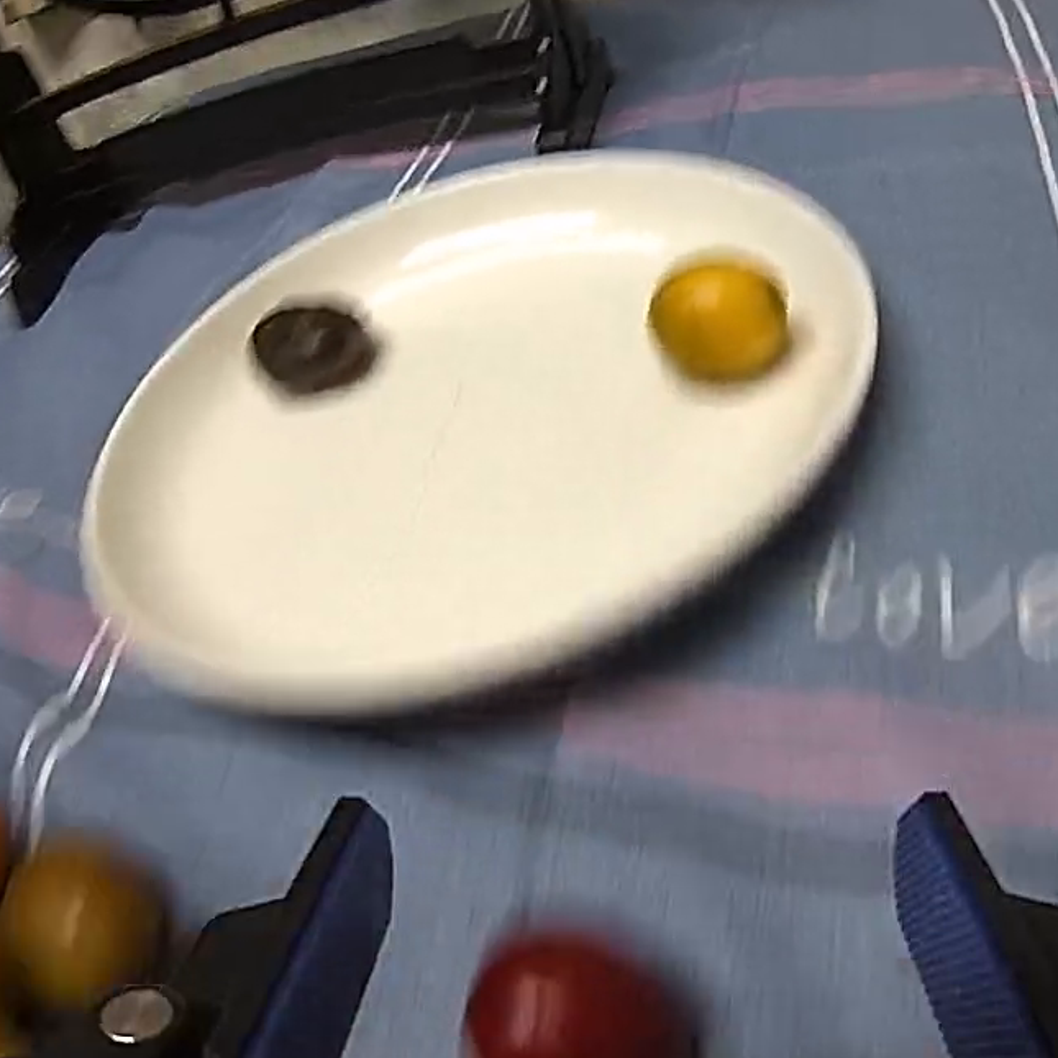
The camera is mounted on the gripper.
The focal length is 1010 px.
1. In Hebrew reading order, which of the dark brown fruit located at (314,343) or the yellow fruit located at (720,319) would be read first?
the yellow fruit
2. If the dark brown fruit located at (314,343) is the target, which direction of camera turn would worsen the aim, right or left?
right
